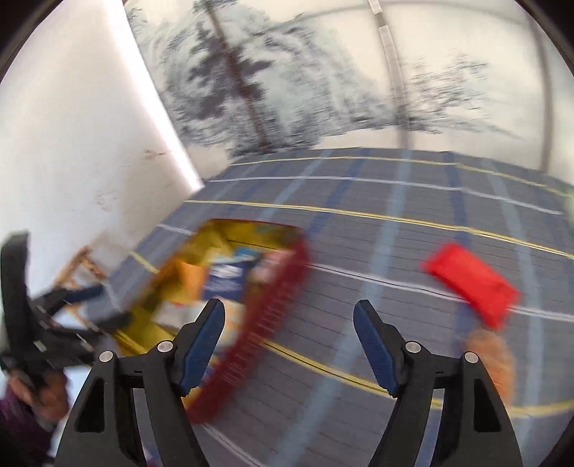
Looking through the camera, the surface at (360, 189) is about 35.8 centimeters away.
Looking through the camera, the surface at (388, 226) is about 27.2 centimeters away.
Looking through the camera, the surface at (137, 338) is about 23.6 centimeters away.
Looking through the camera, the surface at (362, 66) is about 44.2 centimeters away.
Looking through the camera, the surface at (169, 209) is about 104.9 centimeters away.
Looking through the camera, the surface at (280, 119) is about 67.2 centimeters away.
